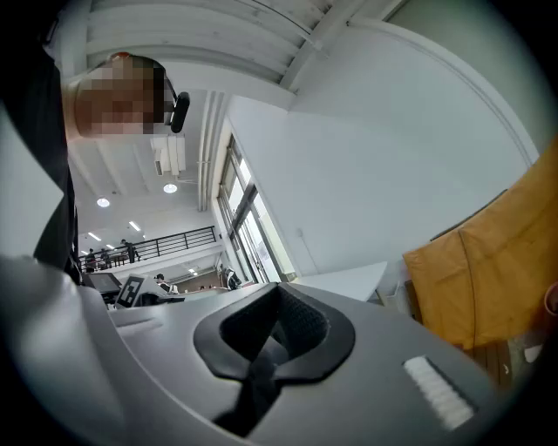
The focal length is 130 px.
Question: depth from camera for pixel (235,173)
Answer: 388.3cm.

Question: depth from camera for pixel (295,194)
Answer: 146.8cm.

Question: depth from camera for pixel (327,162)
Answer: 107.2cm.

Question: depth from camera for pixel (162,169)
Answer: 357.5cm.

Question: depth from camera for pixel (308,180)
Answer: 128.3cm.

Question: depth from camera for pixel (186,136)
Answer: 365.8cm.

